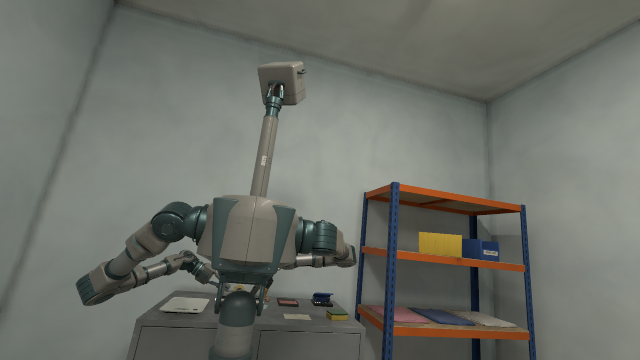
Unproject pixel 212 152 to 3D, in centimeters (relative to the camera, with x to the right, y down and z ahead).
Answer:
(-69.7, -17.8, 164.6)

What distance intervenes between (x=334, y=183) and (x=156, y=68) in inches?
55.28

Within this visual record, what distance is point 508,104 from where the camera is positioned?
6.864 ft

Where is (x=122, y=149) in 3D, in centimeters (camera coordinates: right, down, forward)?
(-118.4, -18.3, 152.2)

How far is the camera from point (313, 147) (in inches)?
71.80

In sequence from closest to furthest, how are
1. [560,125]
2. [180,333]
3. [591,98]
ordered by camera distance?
[180,333]
[591,98]
[560,125]

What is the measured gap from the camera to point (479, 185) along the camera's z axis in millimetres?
2119

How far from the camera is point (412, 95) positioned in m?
2.132

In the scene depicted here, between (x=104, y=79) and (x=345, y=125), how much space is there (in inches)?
62.28

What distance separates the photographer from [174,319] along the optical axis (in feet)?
3.305

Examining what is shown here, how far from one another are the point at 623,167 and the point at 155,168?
8.632 feet

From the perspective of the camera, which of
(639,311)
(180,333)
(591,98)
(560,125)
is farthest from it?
(560,125)

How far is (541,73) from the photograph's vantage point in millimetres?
1868

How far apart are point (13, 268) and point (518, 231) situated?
3.039 meters

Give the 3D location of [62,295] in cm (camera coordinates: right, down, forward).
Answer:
(-134.1, 60.1, 132.2)

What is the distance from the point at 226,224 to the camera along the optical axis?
2.260 feet

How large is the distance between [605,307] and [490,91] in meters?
1.629

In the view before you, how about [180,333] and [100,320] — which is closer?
[180,333]

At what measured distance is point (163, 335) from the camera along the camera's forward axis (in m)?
0.981

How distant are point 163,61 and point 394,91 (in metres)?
1.703

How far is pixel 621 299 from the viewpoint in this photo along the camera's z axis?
1.285m

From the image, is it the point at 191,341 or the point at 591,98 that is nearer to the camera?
the point at 191,341
